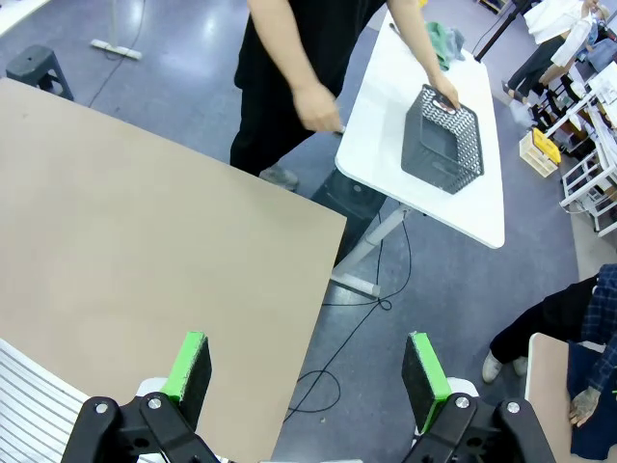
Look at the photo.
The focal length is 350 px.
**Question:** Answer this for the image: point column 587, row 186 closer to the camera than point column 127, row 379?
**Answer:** no

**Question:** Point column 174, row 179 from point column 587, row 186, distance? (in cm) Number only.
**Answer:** 345.0

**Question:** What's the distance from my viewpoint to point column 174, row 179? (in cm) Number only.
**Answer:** 75.4

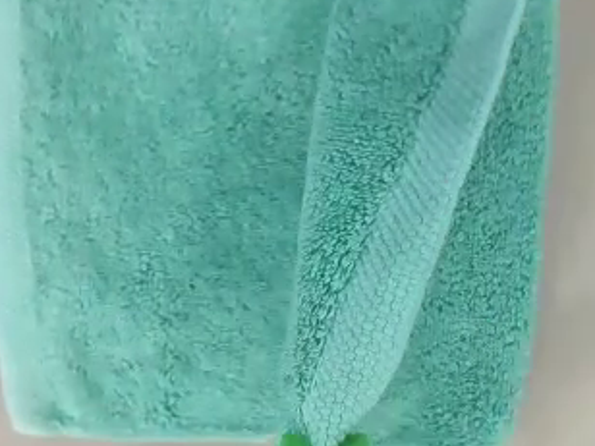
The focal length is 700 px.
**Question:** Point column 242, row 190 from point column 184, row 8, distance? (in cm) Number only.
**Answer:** 6.2

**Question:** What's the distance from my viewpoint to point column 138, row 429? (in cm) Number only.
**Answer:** 24.5

